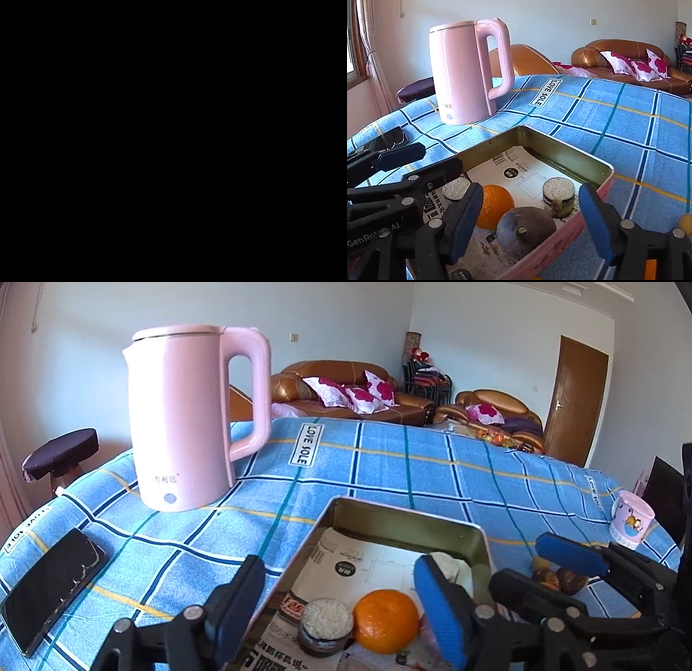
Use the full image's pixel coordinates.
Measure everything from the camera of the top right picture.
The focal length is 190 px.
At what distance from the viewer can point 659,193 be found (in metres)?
0.17

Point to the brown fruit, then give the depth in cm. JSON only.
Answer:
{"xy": [526, 233], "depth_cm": 12.5}

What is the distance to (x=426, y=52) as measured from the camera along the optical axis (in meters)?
1.84

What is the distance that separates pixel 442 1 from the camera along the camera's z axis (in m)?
1.59

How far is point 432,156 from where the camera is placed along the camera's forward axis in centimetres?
28.6

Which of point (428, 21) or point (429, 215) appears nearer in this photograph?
point (429, 215)

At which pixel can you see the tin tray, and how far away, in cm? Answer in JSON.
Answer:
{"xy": [567, 153], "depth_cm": 21.5}

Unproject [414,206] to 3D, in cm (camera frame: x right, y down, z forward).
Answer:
(-5.2, 3.2, 7.8)

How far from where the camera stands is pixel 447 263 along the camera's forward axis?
0.06 m

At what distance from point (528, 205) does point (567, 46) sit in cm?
254.8

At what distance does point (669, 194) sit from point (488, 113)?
0.37 meters

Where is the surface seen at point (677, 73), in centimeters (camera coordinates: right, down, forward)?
(262.5, -110.6, 215.1)

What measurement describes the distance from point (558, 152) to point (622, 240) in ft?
0.55

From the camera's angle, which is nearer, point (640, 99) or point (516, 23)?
point (640, 99)

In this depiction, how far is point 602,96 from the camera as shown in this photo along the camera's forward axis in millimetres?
347

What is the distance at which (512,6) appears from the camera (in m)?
1.85

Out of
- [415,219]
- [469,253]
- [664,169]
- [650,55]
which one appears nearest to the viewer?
[415,219]

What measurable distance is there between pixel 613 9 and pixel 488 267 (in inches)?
126.59

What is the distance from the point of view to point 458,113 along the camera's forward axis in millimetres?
378
